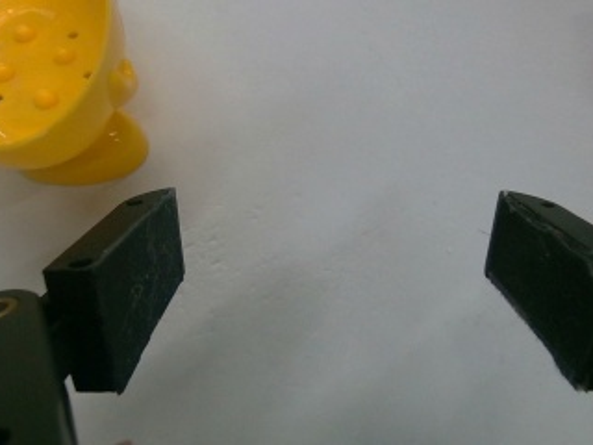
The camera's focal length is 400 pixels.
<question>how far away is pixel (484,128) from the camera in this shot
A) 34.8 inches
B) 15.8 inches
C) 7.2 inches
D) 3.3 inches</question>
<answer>C) 7.2 inches</answer>
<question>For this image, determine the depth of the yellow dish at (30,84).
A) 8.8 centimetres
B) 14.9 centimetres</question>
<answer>B) 14.9 centimetres</answer>
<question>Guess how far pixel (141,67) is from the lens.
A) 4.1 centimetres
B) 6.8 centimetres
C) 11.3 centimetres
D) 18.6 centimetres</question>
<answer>D) 18.6 centimetres</answer>
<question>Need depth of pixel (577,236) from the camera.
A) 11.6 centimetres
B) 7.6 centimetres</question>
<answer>B) 7.6 centimetres</answer>
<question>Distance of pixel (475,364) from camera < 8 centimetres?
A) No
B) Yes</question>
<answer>A) No</answer>
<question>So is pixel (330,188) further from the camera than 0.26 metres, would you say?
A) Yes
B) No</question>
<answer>B) No</answer>
